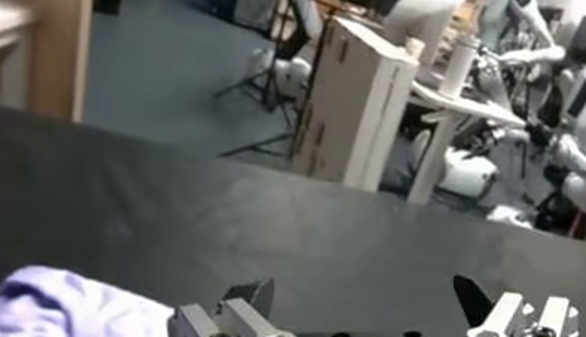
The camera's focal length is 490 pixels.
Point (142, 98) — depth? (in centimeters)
307.2
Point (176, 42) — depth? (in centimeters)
455.3
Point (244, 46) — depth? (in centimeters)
520.2
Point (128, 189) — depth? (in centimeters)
50.8
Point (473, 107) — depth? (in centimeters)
141.2
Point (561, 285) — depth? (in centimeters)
56.5
